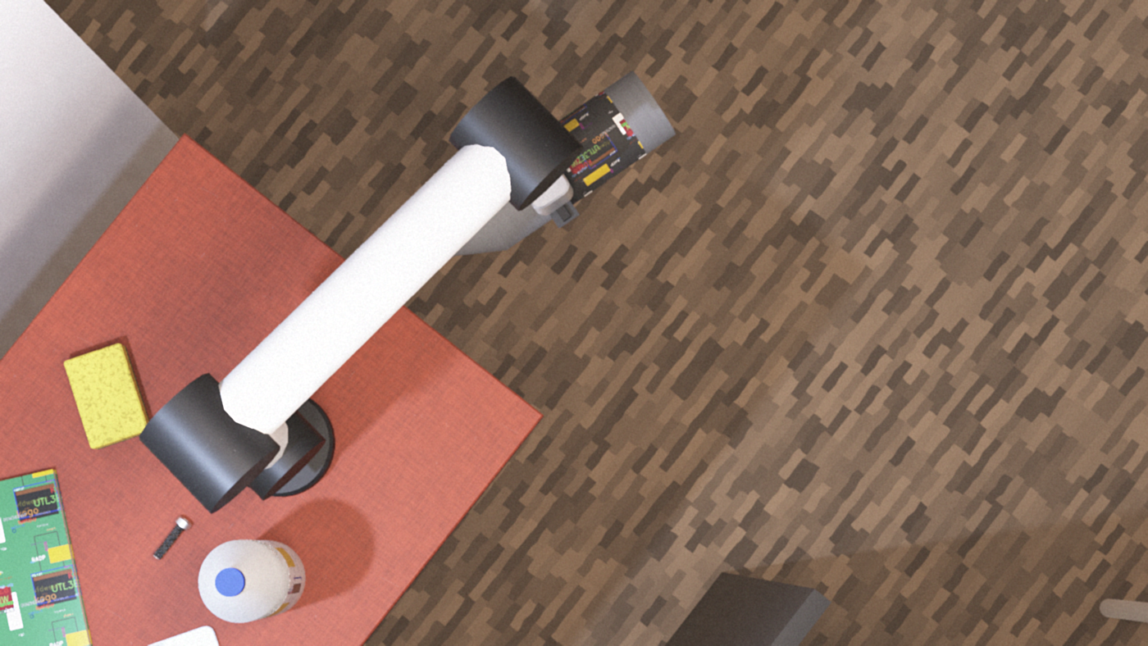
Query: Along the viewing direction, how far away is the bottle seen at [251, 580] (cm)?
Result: It's roughly 255 centimetres from the lens.
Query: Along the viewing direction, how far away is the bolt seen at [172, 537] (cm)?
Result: It's roughly 282 centimetres from the lens.
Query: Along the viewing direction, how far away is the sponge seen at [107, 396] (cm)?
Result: It's roughly 281 centimetres from the lens.
